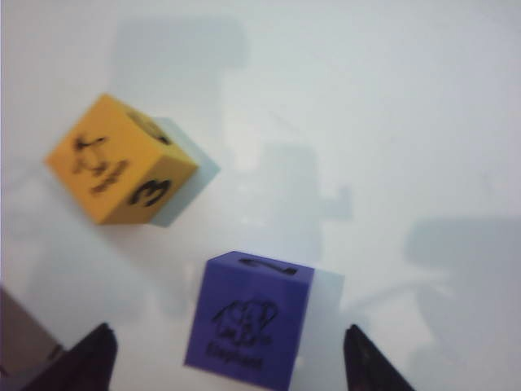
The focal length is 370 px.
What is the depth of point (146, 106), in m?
0.25
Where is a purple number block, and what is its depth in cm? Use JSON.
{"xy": [248, 321], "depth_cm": 17.2}
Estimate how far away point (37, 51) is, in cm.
27.1
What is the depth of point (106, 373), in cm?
9.2
